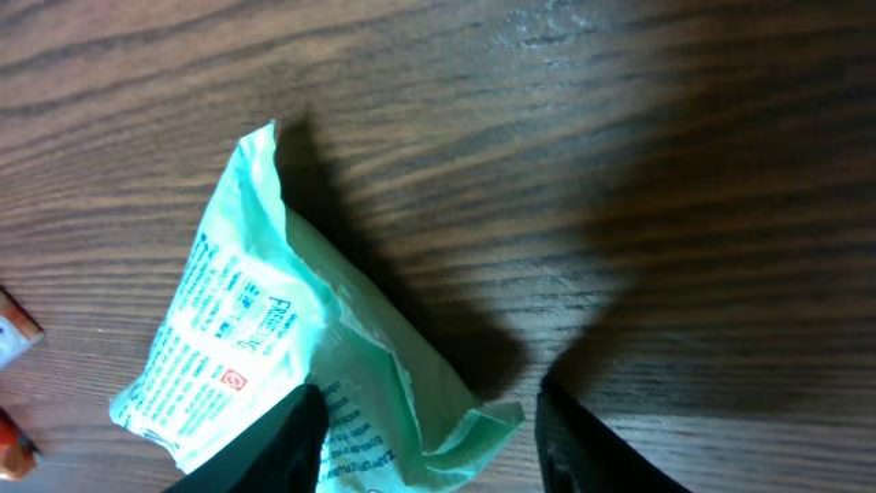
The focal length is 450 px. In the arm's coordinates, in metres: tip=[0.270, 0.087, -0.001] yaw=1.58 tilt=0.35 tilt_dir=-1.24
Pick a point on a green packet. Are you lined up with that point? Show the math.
Green packet: pixel (281, 322)
Spot straight below the gripper: (433, 408)
Error right in the picture ≈ -0.033 m
Error up in the picture ≈ 0.016 m
Picture right, in the arm's axes = (cos(yaw), sin(yaw)) = (cos(1.58), sin(1.58)) = (-0.009, 1.000)
Picture up, in the arm's axes = (-sin(yaw), cos(yaw)) = (-1.000, -0.009)
Move = error right * picture right + error up * picture up = -0.033 * (-0.009, 1.000) + 0.016 * (-1.000, -0.009) = (-0.016, -0.033) m
Target = tip + move = (0.270, 0.087) + (-0.016, -0.033) = (0.254, 0.054) m
Distance to move = sqrt((-0.016)^2 + (-0.033)^2) = 0.037 m
Lined up (within 0.02 m)? 0.037 >= 0.02, so no
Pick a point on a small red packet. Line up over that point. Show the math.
Small red packet: pixel (25, 340)
Spot straight below the gripper: (433, 408)
Error right in the picture ≈ -0.173 m
Error up in the picture ≈ -0.044 m (as if seen from straight overhead; perspective puts the point's pixel above the landing spot)
Picture right, in the arm's axes = (cos(yaw), sin(yaw)) = (cos(1.58), sin(1.58)) = (-0.009, 1.000)
Picture up, in the arm's axes = (-sin(yaw), cos(yaw)) = (-1.000, -0.009)
Move = error right * picture right + error up * picture up = -0.173 * (-0.009, 1.000) + (-0.044) * (-1.000, -0.009) = (0.046, -0.173) m
Target = tip + move = (0.270, 0.087) + (0.046, -0.173) = (0.316, -0.086) m
Distance to move = sqrt(0.046^2 + (-0.173)^2) = 0.179 m
Lined up before the move (within 0.02 m)? 0.179 >= 0.02, so no
